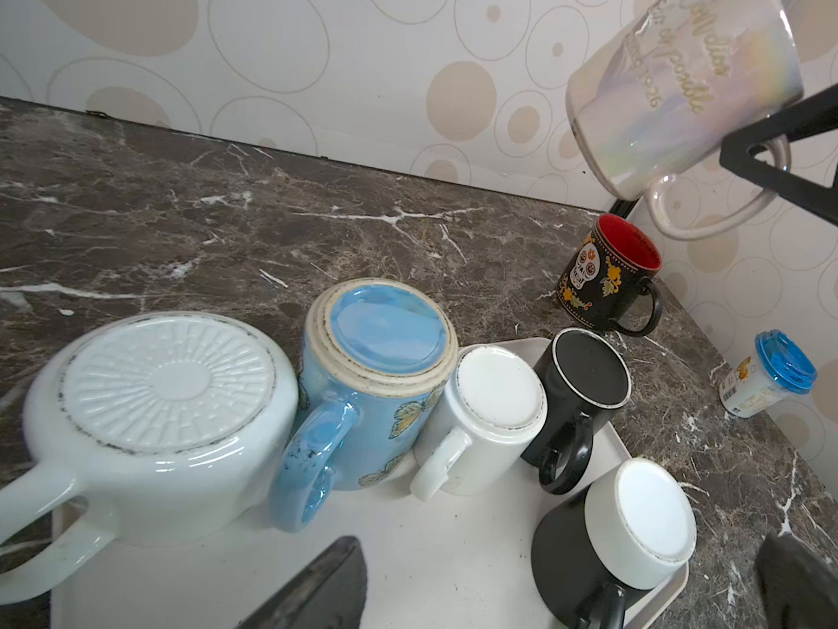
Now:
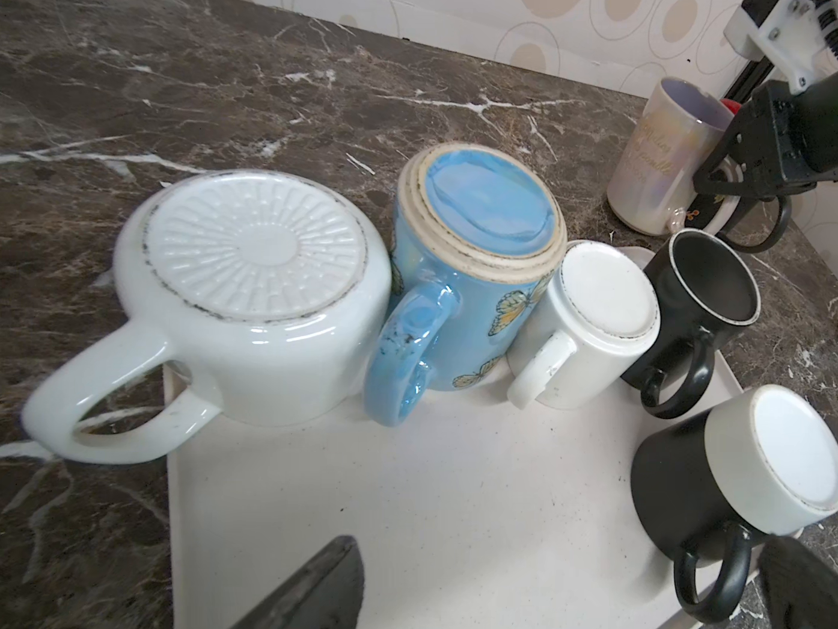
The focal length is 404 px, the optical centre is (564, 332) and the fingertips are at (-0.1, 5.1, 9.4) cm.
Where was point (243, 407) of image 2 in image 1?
[139, 530]
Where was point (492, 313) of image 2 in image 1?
[390, 421]
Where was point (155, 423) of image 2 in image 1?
[42, 557]
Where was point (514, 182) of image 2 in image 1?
[410, 311]
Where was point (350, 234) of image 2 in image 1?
[260, 363]
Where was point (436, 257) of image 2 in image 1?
[338, 381]
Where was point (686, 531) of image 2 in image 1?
[579, 597]
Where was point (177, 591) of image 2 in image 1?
out of view
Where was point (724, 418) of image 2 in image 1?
[598, 491]
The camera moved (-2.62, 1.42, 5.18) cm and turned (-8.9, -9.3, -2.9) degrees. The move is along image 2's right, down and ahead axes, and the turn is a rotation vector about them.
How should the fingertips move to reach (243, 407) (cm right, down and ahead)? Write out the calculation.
Same point in image 1: (139, 530)
Lens distortion: small
With the camera's turn undone = (139, 530) rotated by (8.9, 9.3, 2.9) degrees = (269, 421)
Disparity in x = 269 - 243 = 26 px
Pixels from centre = 269 - 564 = -295 px
Depth = (focal length * move right - pixels from centre * move ahead) / disparity = (404 * (-2.62) - (-295) * 5.18) / 26 = (-1058.48 - (-1528.1)) / 26 = 469.62 / 26 = 18.1 cm
Right of the camera: about -14.4 cm
Down from the camera: about 3.1 cm
Offset = (right, down, depth) - fingertips = (-14.4, 3.1, 18.1) - (-0.1, 5.1, 9.4) = (-14.3, -2.0, 8.7) cm
Between the fingers? no
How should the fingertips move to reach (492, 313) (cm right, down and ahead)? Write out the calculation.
Same point in image 1: (390, 421)
Lens distortion: small, but non-square pixels can throw off triangulation
Estimated depth: about 19.5 cm
Right of the camera = (x - centre x) * depth / focal length = (492 - 564) * 19.5 / 404 = -3.5 cm
Down from the camera = (y - centre y) * depth / focal length = (313 - 332) * 19.5 / 404 = -0.9 cm
Offset = (right, down, depth) - fingertips = (-3.5, -0.9, 19.5) - (-0.1, 5.1, 9.4) = (-3.4, -6.0, 10.1) cm
Between the fingers? no
